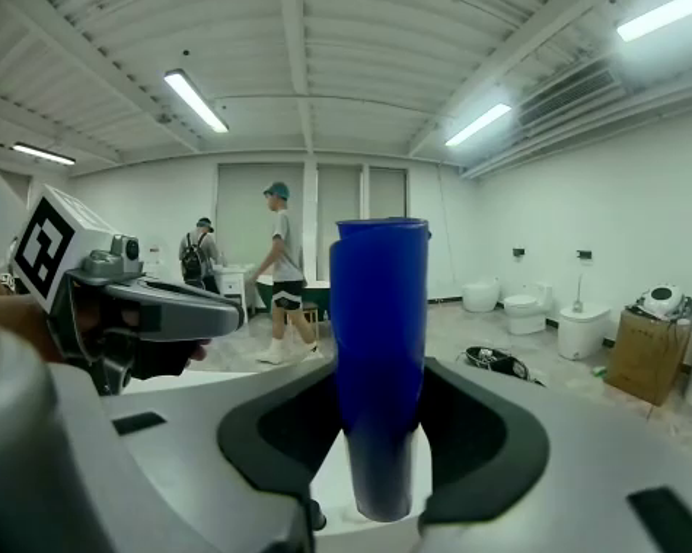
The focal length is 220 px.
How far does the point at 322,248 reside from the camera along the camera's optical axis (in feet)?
12.958

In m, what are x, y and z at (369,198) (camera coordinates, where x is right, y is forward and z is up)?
(0.399, 3.860, 1.423)

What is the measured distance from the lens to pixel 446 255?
12.963ft

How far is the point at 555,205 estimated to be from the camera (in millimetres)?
2076

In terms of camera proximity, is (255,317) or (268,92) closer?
(268,92)

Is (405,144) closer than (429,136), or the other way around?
(429,136)

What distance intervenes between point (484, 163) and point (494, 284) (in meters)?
2.086

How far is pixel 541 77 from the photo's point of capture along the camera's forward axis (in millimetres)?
1147

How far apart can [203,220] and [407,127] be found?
3.273 metres

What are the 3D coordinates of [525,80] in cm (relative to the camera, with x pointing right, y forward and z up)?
(175.0, 127.5, 202.6)

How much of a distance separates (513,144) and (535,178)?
62.4cm

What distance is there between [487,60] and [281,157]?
3391 millimetres

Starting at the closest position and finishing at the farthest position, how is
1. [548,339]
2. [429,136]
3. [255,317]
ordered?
[548,339] → [429,136] → [255,317]

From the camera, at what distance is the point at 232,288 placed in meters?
3.318

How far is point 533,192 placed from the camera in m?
2.419

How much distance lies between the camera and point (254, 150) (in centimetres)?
336.8

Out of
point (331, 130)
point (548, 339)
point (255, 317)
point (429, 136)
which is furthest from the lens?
point (255, 317)

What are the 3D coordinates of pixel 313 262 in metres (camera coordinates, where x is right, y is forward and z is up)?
(-0.564, 3.904, 0.238)

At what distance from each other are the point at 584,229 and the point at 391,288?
131.31 inches

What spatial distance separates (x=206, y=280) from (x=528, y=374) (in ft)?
12.627

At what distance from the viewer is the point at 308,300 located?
3260 millimetres

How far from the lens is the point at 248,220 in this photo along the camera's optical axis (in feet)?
12.463
